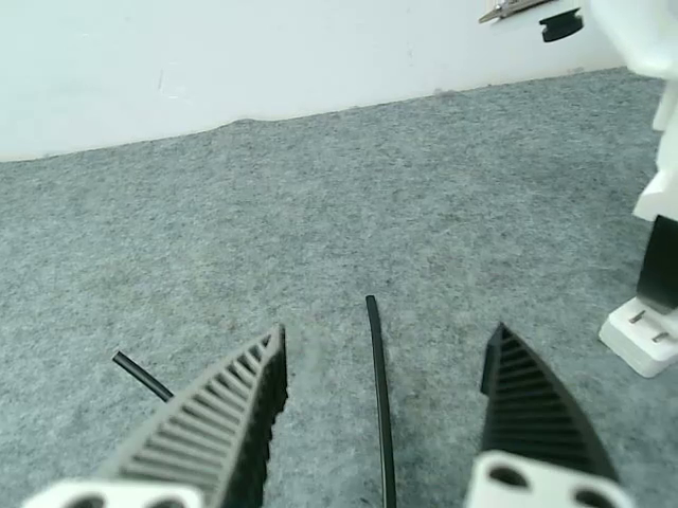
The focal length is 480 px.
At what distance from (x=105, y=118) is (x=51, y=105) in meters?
0.047

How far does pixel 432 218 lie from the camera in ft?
1.059

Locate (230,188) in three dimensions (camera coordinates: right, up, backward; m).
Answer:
(-0.085, 0.053, -0.385)

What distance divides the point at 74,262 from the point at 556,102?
40.2 centimetres

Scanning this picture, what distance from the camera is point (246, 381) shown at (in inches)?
3.97

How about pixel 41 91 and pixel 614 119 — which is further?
pixel 41 91

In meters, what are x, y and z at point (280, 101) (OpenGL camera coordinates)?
(-0.053, 0.143, -0.448)

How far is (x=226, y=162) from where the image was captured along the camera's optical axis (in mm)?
415

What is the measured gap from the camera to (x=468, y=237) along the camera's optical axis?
30.4 centimetres

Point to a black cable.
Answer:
[384,424]

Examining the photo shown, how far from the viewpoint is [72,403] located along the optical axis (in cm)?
25.8

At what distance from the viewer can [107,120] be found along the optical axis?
1.480 ft

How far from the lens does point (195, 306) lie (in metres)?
0.296

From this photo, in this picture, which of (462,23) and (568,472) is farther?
(462,23)

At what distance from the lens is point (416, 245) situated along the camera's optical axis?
0.306 metres

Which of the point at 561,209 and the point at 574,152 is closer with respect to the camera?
the point at 561,209

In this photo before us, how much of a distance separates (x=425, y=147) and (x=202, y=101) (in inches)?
8.31

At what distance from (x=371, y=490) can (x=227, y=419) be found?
0.137 metres
